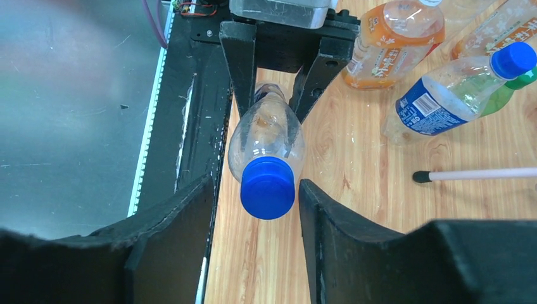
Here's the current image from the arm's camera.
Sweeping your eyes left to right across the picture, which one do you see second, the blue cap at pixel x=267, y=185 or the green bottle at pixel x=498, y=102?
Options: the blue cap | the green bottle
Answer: the green bottle
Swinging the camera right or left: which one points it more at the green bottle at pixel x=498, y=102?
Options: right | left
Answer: right
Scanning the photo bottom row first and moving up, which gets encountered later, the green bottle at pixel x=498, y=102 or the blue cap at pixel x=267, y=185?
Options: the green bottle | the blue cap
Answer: the green bottle
